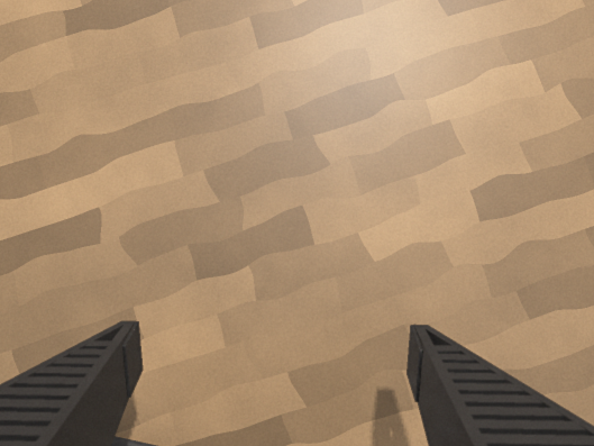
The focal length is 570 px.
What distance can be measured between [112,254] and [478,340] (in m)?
0.135

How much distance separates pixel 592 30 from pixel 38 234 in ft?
0.731

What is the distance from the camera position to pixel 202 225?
208 millimetres

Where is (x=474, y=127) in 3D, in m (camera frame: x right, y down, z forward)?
(0.067, -0.036, 0.214)

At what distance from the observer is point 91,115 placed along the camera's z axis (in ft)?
0.696

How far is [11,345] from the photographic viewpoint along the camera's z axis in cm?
20.2

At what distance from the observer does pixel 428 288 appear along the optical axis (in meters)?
0.207

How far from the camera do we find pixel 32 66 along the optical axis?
0.214 meters

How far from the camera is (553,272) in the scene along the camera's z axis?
8.19 inches

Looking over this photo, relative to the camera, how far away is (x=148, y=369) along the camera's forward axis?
20.2cm

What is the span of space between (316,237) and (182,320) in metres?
0.057

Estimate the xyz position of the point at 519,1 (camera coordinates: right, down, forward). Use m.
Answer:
(0.086, -0.086, 0.220)

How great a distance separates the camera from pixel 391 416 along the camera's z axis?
20.1 centimetres

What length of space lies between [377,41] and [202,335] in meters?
0.129

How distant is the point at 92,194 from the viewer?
20.9cm

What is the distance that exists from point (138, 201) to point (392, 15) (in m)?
0.120

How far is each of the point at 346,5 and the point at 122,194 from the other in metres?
0.112

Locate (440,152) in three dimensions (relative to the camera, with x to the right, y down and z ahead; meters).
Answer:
(0.054, -0.026, 0.213)
